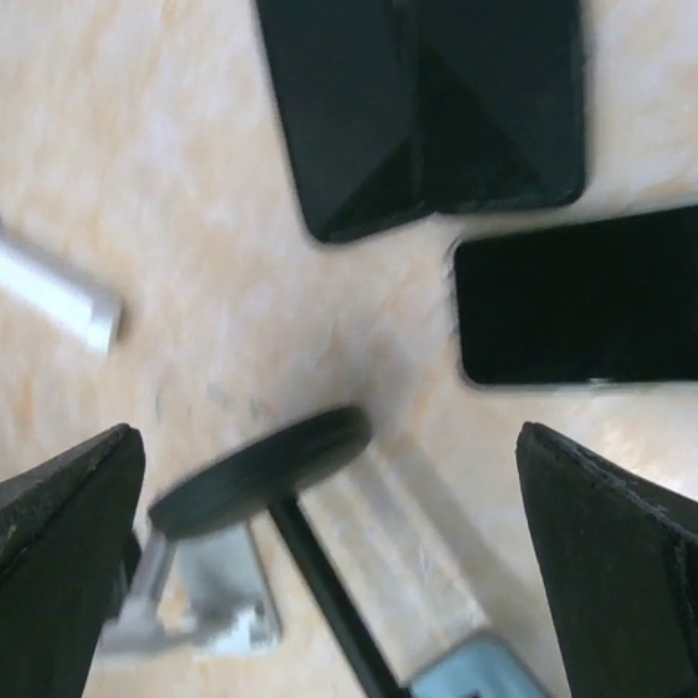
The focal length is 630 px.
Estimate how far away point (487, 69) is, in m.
0.267
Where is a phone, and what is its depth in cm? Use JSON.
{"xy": [694, 291], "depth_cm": 24.4}
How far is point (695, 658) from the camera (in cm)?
7.6
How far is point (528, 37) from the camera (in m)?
0.259
